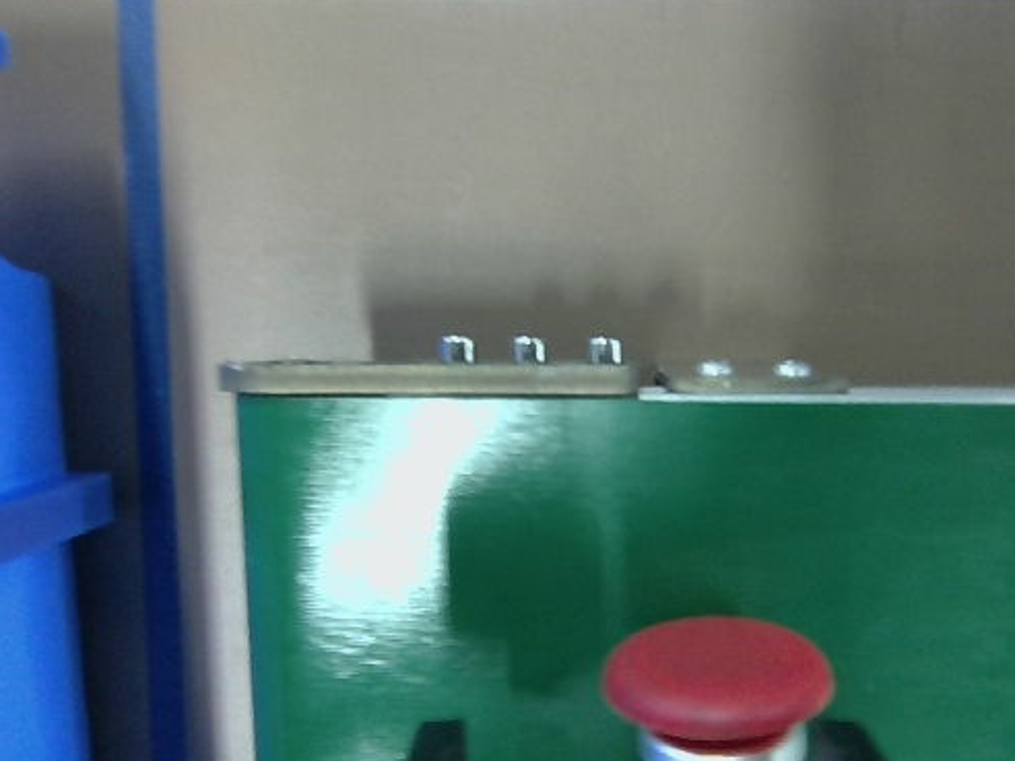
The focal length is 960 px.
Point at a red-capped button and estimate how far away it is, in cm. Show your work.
Pixel: (700, 679)
Endpoints: (603, 683), (832, 683)
Apparent size = 832 - 603 = 229 px
Real size ~ 4.0 cm
Distance = focal length * real size / apparent size = 960 * 4.0 / 229 = 16.8 cm
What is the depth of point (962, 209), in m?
0.24
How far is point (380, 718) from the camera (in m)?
0.19
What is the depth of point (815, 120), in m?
0.24
